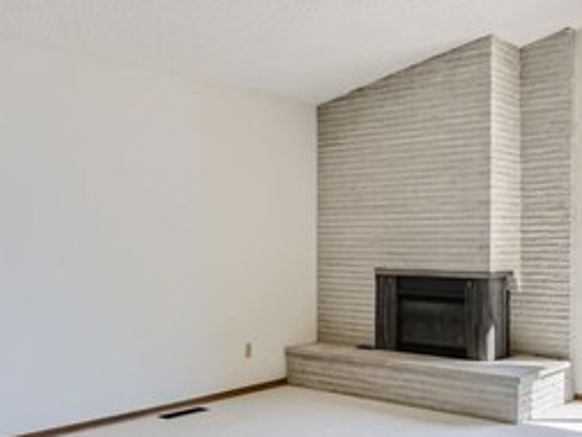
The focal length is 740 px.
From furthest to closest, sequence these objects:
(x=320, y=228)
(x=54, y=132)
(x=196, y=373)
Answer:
(x=320, y=228)
(x=196, y=373)
(x=54, y=132)

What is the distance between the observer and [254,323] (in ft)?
19.9

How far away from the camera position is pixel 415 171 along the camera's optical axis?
6045 mm

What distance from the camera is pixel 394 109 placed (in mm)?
6218

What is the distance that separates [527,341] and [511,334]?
0.14 metres

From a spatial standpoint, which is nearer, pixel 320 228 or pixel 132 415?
pixel 132 415

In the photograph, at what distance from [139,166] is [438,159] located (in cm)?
235

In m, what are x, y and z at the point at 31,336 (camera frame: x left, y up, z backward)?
(1.63, -0.75, -4.57)

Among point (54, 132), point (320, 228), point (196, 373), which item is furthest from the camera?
point (320, 228)

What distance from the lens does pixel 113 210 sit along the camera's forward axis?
5050 mm

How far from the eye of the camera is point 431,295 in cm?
585

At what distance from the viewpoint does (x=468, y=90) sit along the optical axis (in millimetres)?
5771

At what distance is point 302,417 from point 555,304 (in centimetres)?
218

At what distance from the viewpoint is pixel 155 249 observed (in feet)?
17.4

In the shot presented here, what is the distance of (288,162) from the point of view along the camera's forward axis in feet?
21.1

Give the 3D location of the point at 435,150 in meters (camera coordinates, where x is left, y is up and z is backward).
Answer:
(-1.15, 0.53, -5.93)

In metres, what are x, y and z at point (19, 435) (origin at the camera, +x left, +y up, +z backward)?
(1.67, -1.34, -4.46)

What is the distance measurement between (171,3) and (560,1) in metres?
2.66

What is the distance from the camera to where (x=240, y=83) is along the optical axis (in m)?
5.91

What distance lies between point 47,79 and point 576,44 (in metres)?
3.91

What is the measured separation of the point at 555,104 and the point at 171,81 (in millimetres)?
2945
